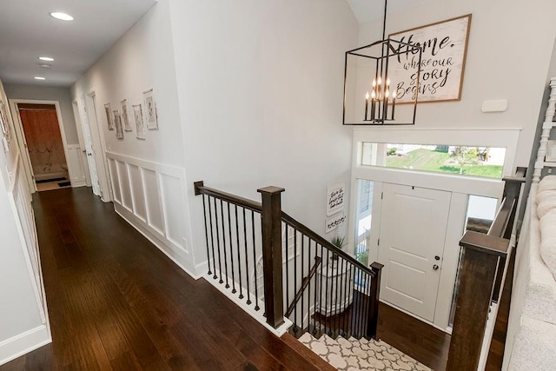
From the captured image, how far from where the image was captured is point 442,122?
3498 mm

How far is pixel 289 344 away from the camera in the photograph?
174 centimetres

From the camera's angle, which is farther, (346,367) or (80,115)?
(80,115)

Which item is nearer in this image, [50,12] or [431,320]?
[50,12]

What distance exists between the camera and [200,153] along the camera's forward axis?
2.34 metres

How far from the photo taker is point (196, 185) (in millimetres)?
2344

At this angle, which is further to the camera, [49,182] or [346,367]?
[49,182]

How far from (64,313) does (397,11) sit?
501 centimetres

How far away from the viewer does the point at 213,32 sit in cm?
226

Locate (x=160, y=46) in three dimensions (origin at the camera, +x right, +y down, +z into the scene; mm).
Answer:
(-1006, -1188, 2219)

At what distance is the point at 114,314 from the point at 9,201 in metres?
1.07

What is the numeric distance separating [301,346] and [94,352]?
4.40 feet

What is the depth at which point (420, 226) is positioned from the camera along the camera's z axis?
3863 millimetres

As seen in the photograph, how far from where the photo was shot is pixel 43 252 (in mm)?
2957

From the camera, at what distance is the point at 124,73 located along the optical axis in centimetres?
298

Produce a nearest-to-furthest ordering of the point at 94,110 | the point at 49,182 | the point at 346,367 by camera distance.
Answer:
1. the point at 346,367
2. the point at 94,110
3. the point at 49,182

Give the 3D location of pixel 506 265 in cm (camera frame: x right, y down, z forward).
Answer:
(187, 65, 212)

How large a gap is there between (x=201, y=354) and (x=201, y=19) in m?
2.54

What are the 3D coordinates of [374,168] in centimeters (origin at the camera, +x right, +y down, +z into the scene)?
(158, -28, 423)

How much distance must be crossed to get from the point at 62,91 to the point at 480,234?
307 inches

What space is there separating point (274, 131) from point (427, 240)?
2761mm

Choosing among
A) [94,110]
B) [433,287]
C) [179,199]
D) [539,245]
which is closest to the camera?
[539,245]

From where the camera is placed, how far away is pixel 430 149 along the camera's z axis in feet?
12.1
